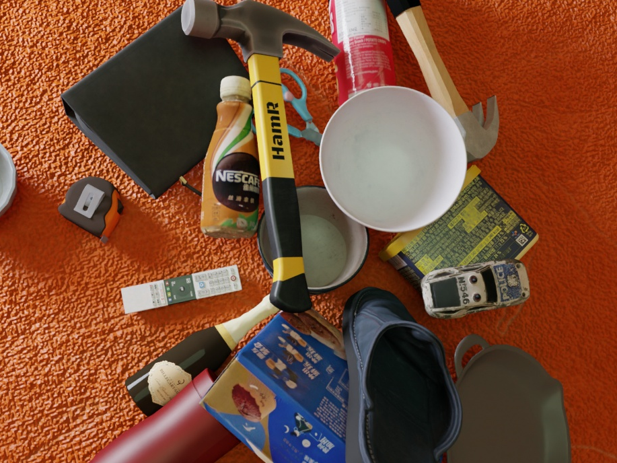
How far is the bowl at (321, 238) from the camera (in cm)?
65.5
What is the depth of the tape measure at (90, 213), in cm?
65.6
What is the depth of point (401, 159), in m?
0.592
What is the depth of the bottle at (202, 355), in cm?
63.5
